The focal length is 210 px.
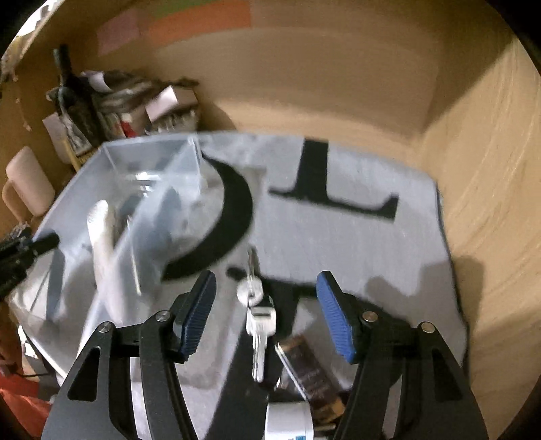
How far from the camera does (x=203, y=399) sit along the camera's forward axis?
11.7 cm

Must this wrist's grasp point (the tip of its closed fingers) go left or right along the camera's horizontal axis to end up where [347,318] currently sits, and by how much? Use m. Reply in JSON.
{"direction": "right", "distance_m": 0.032}

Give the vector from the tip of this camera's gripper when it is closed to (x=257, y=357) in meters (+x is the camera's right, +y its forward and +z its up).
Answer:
(-0.007, 0.011, -0.068)

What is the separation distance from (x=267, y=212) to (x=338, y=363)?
0.568ft

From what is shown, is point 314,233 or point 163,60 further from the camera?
point 163,60

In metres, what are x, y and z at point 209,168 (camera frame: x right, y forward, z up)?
(-0.080, 0.290, 0.082)

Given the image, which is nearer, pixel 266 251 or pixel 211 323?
pixel 211 323

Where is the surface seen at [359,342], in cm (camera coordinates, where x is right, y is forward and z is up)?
(3.5, 6.2, -4.3)

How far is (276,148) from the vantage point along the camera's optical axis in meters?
0.31

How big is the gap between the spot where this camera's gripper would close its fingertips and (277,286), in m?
0.06

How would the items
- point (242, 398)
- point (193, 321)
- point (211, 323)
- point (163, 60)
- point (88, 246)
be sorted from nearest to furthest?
point (193, 321), point (242, 398), point (211, 323), point (88, 246), point (163, 60)

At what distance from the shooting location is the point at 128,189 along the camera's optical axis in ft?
0.88

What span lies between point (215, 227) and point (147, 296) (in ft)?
0.34

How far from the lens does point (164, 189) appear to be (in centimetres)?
17.6

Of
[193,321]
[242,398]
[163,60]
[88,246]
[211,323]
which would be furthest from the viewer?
[163,60]

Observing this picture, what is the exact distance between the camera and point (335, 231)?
0.22m

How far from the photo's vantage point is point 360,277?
0.599 feet

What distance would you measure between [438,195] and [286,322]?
0.26 meters

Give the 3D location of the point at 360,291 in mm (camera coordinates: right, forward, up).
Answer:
(89, 173, -62)

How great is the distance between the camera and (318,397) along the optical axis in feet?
0.36

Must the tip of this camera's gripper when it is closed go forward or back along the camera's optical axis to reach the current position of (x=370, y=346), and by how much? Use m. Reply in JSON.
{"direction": "back", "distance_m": 0.073}

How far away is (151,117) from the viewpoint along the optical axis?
30.8 cm

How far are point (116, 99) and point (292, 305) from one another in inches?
16.45

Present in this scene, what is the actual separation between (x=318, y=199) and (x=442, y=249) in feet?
0.59

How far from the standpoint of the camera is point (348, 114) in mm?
309

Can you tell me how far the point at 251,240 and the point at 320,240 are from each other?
2.81 inches

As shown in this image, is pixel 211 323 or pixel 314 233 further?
pixel 314 233
